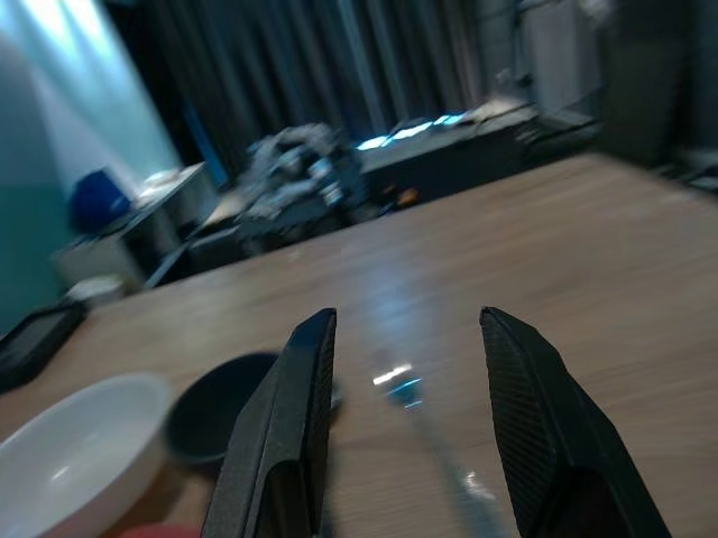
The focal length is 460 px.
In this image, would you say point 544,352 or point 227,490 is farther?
point 544,352

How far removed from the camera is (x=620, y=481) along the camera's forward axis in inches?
2.43

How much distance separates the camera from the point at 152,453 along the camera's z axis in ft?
0.896

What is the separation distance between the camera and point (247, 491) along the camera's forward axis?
61 millimetres

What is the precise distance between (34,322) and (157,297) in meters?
0.175

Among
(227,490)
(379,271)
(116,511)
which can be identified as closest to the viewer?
(227,490)

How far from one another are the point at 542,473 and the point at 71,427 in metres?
0.397

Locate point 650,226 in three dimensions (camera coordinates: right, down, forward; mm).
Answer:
(251, -35, 390)

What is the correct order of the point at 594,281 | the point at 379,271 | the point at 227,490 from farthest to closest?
1. the point at 379,271
2. the point at 594,281
3. the point at 227,490

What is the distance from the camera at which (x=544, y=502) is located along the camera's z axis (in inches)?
2.72

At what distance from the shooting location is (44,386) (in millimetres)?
530

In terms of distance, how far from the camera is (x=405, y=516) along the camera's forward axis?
23.2 centimetres

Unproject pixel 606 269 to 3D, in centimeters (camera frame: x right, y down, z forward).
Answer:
(19.5, 0.2, 35.8)

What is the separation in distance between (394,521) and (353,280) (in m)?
0.284

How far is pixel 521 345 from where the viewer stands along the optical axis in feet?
0.283

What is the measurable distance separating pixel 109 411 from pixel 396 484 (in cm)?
25.0

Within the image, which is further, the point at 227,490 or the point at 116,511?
the point at 116,511

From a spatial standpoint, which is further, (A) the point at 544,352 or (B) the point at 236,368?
(B) the point at 236,368

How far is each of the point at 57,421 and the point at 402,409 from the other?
0.275 meters

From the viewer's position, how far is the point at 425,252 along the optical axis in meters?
0.491

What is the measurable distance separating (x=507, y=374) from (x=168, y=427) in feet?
0.723

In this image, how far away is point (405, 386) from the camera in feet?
1.035

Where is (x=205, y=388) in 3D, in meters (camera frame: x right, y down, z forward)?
(-0.099, 0.078, 0.288)
